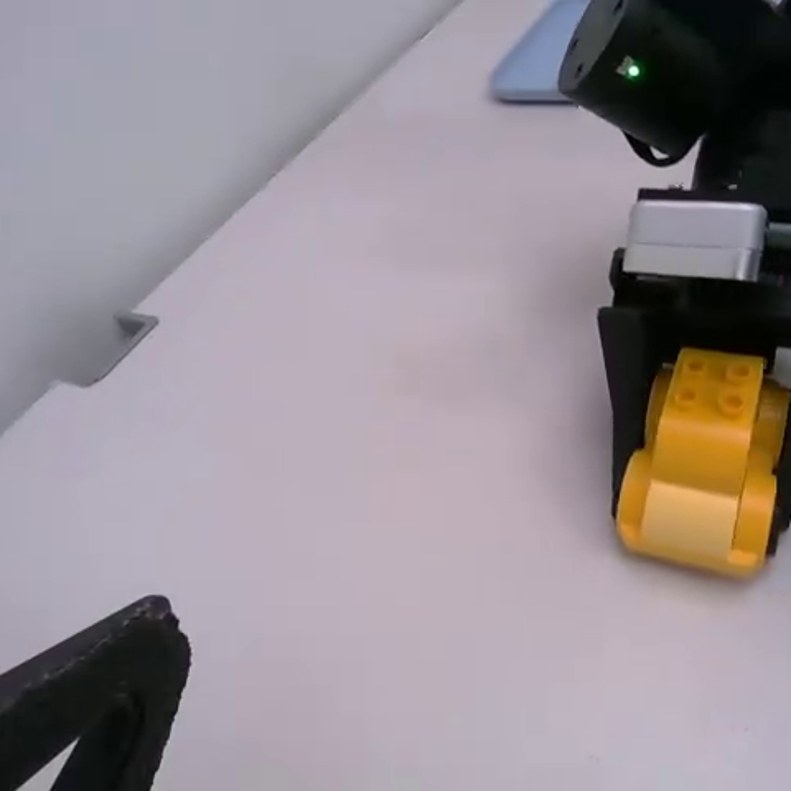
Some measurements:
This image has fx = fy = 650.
fingertips to the taxi, forward component along the approach axis only (meters)? Just the number.
0.133
